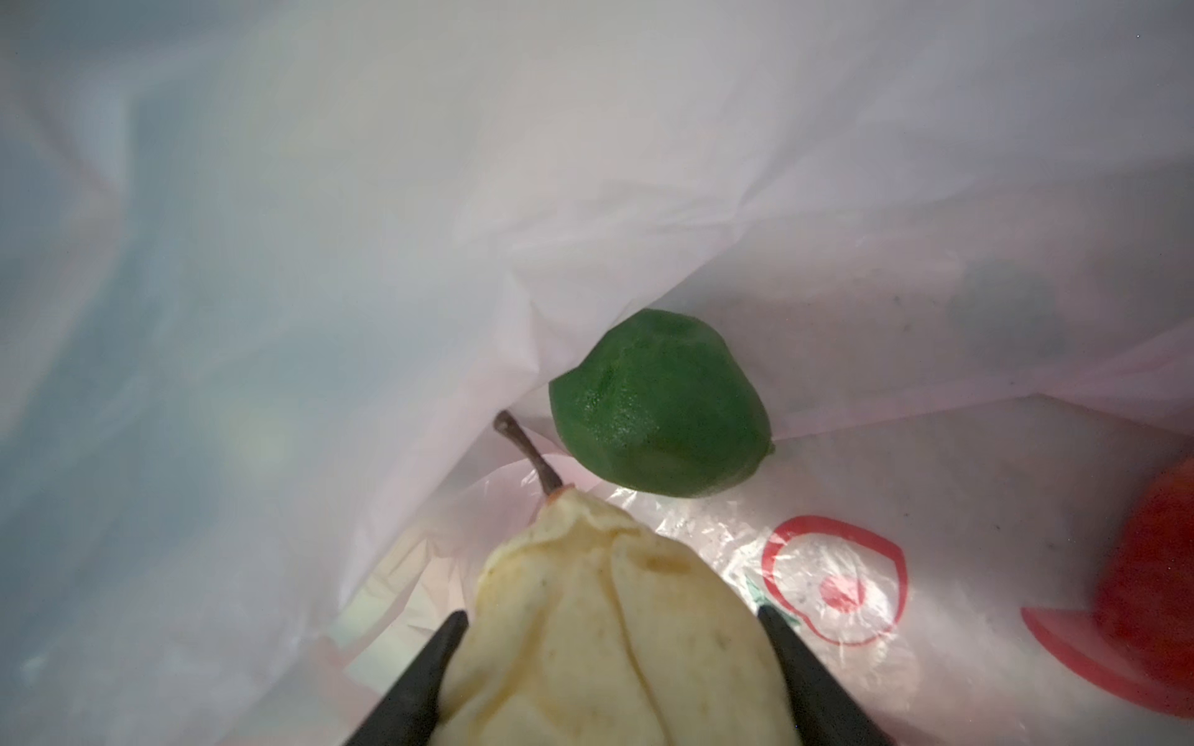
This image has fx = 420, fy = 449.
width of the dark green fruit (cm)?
6.5 cm

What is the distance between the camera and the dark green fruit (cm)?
14.1 cm

